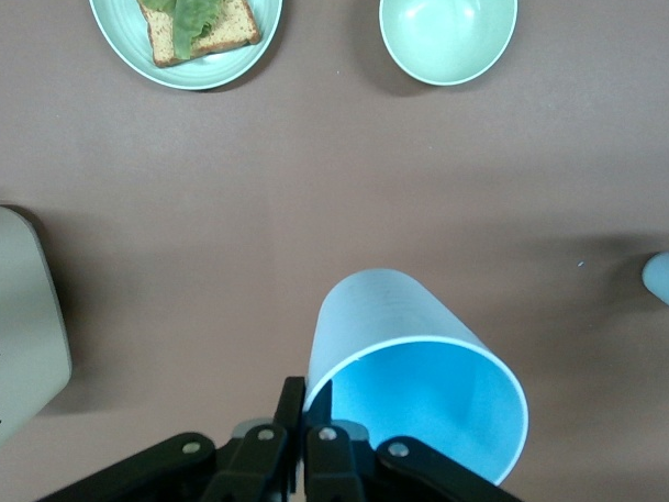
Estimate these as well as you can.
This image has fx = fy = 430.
| distance from camera to point <298, 469> | 5.2 inches |
| point <157, 201>-point <74, 488> closer to camera | Point <74, 488> |
| spatial distance point <74, 488> to point <254, 358> | 18.8 inches |
| measured depth of point <170, 34> | 17.4 inches |
| spatial distance point <157, 201> to point <170, 34> | 7.2 inches |
| true distance point <659, 490> to point <298, 469> | 29.7 inches |
| point <254, 358> z distance from camera | 22.1 inches |
| range to point <659, 490> | 24.6 inches |
